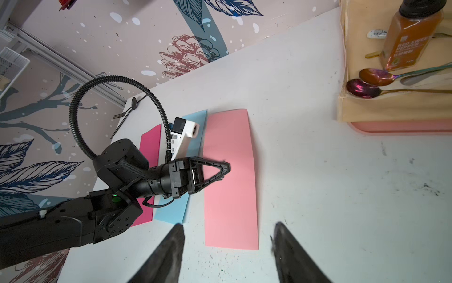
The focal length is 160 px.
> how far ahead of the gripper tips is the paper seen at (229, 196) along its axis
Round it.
about 0.19 m
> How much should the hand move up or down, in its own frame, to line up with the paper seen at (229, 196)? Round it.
down 0.16 m
